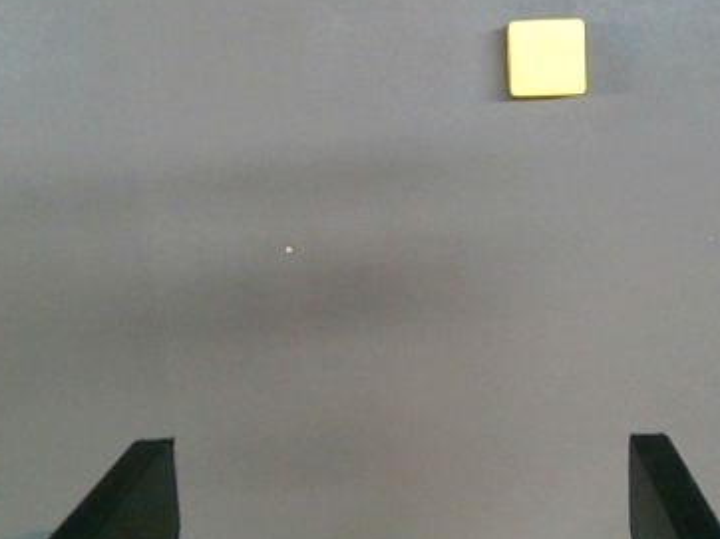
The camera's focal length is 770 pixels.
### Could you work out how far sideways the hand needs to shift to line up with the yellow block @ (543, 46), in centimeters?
Around 7.2 centimeters to the right.

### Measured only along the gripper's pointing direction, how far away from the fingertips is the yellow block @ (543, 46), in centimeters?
35.2 centimeters.

